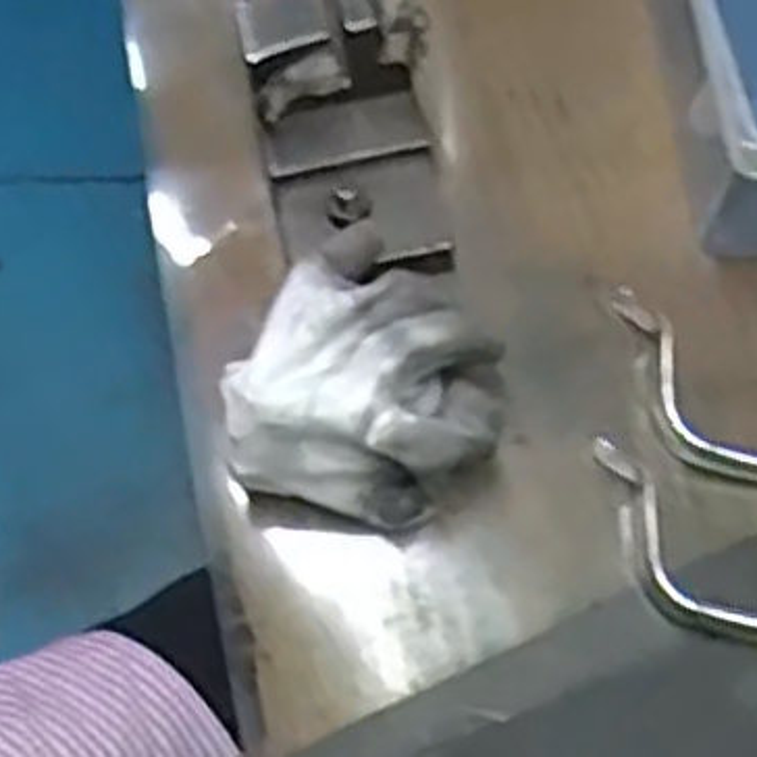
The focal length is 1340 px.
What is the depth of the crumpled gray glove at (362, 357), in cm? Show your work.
Endpoints: (440, 288), (251, 491)
Actual span ≈ 9.6 cm
Span in pixels = √((440 - 251)² + (491 - 288)²) = 277 px
Distance from the camera = focal length × actual span / span in pixels = 1340 × 9.6 / 277 = 46.4 cm
